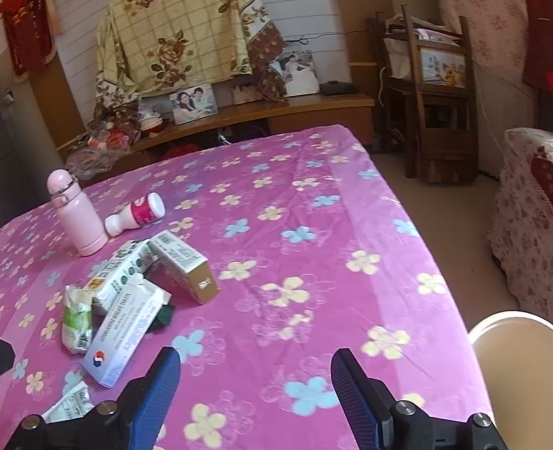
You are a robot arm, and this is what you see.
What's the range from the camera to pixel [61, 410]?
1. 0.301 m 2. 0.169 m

2

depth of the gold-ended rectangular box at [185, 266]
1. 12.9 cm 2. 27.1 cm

2

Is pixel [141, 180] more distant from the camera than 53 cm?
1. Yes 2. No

1

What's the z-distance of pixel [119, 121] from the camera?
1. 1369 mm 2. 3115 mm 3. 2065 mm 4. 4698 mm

1

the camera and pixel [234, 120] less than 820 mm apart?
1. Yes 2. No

2

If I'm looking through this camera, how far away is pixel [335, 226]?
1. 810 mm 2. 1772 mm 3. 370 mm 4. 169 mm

3

